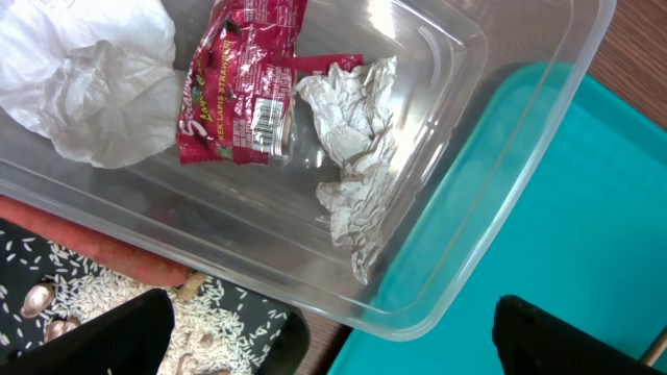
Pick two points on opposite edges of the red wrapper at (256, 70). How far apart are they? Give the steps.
Real size ≈ 10.6 cm
Endpoints: (179, 158), (302, 19)
Apparent size = √((302 − 179)² + (158 − 19)²) = 186 px
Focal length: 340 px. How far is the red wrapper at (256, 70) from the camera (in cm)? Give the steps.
Depth = focal length × real size ÷ apparent size = 340 × 10.6 ÷ 186 = 19.4 cm
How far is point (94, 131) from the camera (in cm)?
15.4
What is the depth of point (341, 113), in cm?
20.9
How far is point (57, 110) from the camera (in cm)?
14.6
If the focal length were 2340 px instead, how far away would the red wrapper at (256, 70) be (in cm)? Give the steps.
Depth = focal length × real size ÷ apparent size = 2340 × 10.6 ÷ 186 = 133.4 cm
